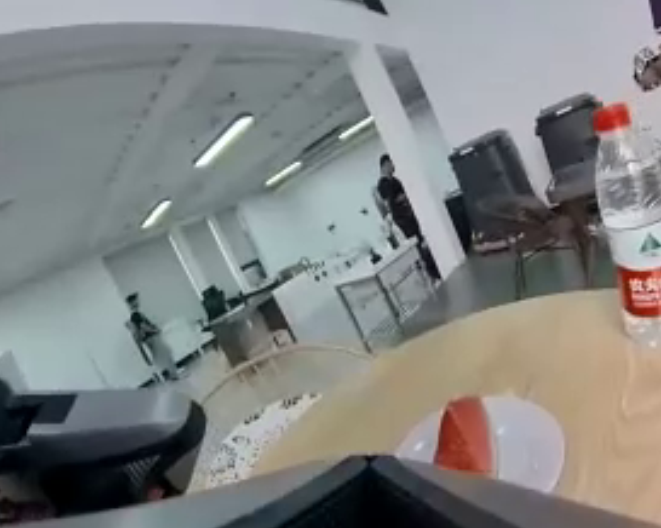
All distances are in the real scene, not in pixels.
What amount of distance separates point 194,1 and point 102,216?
140.56 inches

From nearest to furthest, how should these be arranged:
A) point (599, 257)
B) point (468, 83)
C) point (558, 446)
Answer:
point (558, 446) → point (599, 257) → point (468, 83)

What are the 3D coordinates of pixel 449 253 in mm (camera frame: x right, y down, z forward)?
(1067, -105, 3186)

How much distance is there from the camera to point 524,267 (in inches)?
89.81

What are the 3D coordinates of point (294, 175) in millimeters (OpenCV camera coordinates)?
(-574, -1376, 5650)

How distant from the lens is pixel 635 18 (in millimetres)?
2008

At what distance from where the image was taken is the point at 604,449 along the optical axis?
20.0cm

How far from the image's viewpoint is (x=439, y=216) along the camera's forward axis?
315.4 centimetres

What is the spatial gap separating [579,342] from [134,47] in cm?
288.5

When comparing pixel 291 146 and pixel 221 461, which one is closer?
pixel 221 461

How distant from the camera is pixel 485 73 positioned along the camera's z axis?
9.844 ft

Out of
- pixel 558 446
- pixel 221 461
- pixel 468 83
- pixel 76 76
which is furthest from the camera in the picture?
pixel 468 83

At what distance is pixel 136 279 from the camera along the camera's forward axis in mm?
5696

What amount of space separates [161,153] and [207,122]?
643 mm

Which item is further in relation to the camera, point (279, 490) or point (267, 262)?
point (267, 262)

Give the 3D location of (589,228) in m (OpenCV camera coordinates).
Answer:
(1.226, -0.181, 1.492)

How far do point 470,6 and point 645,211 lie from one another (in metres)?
3.688

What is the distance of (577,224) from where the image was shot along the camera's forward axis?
1.534m

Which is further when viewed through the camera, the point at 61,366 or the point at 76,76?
the point at 61,366

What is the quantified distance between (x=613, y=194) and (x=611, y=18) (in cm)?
335.3

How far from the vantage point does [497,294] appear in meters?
2.286

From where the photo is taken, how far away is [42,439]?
5.02 inches

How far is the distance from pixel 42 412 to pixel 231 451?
0.620 meters
